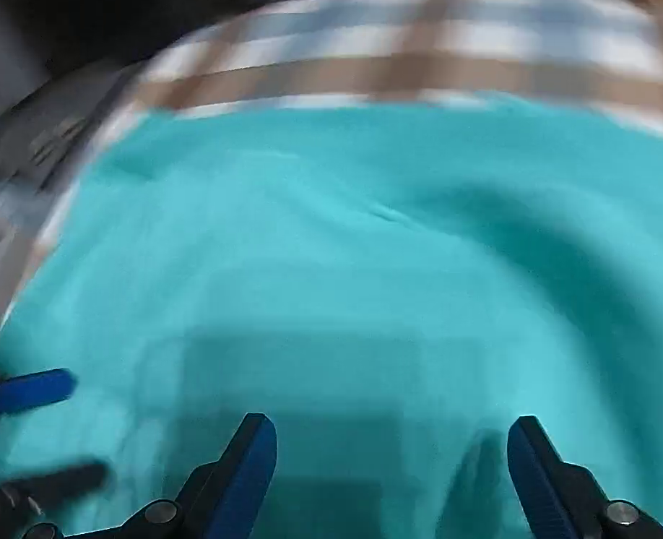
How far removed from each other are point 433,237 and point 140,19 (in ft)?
6.468

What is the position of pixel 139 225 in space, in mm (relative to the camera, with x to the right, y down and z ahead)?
(-111, -26, 239)

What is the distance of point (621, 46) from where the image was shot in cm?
31.6

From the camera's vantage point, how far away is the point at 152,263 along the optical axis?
0.731ft

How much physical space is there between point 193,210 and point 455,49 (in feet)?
0.924

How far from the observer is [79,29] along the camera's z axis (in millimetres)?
1726

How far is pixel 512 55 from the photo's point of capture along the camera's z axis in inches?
13.33

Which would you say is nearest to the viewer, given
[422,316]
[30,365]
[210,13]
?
[422,316]

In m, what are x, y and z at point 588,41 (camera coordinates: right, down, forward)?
(0.231, -0.222, 0.329)

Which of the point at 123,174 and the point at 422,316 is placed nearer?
the point at 422,316

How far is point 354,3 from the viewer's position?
1.518 ft

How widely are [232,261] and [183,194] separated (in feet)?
0.191

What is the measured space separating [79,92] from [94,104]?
0.298 m

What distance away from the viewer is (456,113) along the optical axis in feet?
0.627

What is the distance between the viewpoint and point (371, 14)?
438mm

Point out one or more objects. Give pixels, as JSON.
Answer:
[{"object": "sweatshirt", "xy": [453, 275]}]

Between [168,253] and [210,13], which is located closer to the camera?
[168,253]

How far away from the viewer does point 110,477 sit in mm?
171
